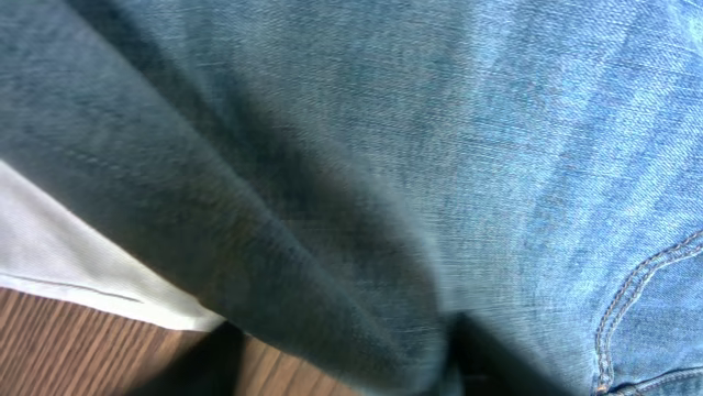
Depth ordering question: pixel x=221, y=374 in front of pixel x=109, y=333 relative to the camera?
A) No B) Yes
B) Yes
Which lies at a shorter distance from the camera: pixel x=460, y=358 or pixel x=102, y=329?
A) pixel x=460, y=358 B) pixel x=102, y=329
A) pixel x=460, y=358
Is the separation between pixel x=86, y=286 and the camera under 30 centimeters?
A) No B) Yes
B) Yes
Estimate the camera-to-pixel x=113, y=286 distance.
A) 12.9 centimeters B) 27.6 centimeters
A) 12.9 centimeters
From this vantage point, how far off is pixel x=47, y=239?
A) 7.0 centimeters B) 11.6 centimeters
B) 11.6 centimeters
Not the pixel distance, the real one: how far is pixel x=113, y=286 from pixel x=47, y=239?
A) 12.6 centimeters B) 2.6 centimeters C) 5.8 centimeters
B) 2.6 centimeters
